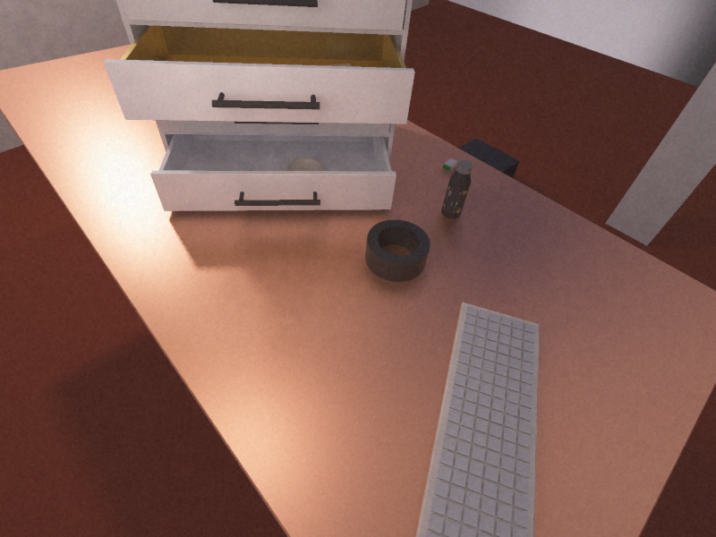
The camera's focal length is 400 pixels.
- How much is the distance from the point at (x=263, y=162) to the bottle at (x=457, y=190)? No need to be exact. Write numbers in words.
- Forty-five centimetres
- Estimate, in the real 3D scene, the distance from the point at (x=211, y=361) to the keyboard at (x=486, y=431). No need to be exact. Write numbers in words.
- Forty centimetres
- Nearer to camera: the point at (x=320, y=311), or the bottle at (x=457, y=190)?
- The point at (x=320, y=311)
